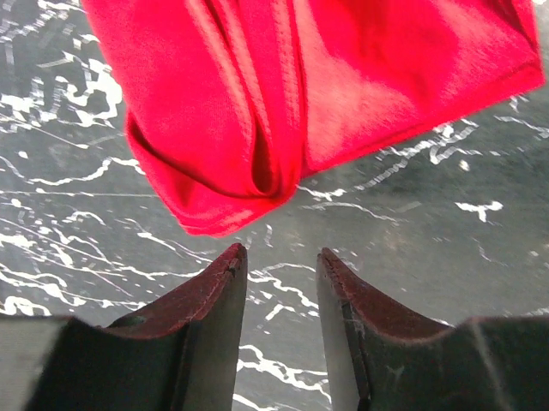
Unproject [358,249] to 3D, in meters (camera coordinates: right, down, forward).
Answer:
(0.041, 0.022, 0.182)

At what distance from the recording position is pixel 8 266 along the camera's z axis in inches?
13.03

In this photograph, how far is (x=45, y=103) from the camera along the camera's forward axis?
0.754 feet

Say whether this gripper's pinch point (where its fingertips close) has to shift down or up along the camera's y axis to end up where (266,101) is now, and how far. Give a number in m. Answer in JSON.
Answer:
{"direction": "up", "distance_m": 0.063}

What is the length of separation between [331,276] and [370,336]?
46mm

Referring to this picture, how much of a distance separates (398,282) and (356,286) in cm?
9.0

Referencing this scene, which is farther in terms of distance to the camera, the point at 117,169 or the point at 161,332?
the point at 117,169

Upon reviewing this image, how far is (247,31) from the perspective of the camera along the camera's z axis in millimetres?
149

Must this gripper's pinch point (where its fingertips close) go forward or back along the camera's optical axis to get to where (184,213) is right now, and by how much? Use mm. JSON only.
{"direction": "forward", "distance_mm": 41}

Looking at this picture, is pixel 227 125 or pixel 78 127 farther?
pixel 78 127

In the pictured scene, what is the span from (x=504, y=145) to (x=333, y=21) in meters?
0.080

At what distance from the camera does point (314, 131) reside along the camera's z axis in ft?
0.512

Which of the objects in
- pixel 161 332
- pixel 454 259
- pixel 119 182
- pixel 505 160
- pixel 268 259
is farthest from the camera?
pixel 119 182

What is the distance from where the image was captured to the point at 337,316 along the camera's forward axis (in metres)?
0.090

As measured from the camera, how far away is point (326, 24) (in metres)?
0.138

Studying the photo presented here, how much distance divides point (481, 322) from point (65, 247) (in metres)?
0.307

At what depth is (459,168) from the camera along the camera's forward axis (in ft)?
0.485

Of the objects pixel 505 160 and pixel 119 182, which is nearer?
pixel 505 160

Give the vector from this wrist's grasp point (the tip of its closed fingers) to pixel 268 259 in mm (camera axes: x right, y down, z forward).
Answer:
(-6, 11, 58)

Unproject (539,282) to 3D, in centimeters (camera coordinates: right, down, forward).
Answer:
(11.3, 3.3, 15.2)

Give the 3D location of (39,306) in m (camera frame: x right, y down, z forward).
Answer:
(-0.210, 0.091, 0.336)

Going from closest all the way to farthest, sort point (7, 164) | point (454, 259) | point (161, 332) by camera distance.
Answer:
point (161, 332) < point (454, 259) < point (7, 164)

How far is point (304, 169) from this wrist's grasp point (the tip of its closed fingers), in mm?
42

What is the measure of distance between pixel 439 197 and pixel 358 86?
0.193 ft

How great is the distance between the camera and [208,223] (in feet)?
0.630

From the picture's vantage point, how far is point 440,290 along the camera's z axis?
17.2 centimetres
